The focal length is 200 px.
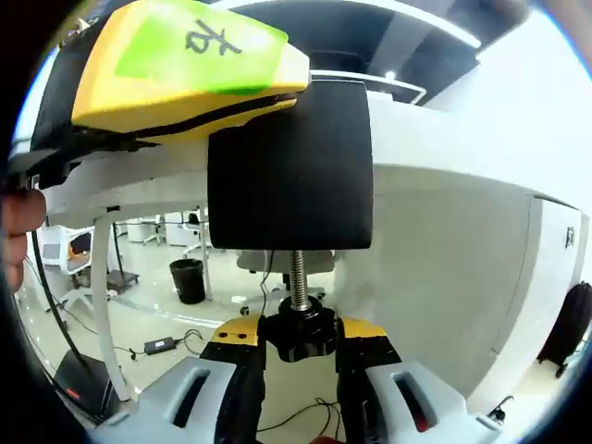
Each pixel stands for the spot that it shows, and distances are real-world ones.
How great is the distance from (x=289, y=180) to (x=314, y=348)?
7.7cm

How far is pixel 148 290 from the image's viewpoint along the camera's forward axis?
47.21 inches

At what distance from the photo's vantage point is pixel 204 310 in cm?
109.9

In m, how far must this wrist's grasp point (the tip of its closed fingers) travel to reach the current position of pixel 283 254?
0.81

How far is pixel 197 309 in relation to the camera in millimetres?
1101

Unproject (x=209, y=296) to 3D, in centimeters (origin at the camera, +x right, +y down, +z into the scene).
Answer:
(-71.6, 55.9, 128.2)

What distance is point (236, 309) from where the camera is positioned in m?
1.16

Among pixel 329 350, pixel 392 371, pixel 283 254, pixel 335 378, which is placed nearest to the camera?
pixel 392 371

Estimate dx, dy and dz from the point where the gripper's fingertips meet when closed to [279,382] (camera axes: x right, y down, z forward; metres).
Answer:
(-0.110, 0.591, 0.463)

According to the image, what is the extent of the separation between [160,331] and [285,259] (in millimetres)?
888

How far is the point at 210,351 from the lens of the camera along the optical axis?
0.06m

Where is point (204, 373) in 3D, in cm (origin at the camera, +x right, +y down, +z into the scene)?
(-3.6, 5.4, 4.8)

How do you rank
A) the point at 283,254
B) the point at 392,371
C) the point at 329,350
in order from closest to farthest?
the point at 392,371, the point at 329,350, the point at 283,254

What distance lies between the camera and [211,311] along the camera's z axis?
43.54 inches

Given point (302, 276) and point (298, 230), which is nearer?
point (298, 230)

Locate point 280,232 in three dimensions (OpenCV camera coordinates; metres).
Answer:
(-0.008, 0.003, 0.063)

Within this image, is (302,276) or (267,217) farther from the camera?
(302,276)

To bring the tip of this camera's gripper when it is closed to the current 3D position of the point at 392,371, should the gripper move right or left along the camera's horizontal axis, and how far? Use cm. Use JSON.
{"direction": "right", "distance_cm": 2.0}

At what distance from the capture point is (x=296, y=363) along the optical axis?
711 millimetres

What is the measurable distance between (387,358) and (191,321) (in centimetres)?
127.7

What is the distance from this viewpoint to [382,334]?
7.6 centimetres

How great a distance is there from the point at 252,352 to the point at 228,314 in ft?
4.09

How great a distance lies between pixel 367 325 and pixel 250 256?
0.86 m

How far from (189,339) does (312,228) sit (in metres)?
1.13

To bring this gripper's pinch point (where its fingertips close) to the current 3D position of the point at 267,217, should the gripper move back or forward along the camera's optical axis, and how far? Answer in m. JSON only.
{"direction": "back", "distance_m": 0.066}

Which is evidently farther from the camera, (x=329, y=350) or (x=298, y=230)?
(x=329, y=350)

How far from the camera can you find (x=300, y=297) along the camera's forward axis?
90 millimetres
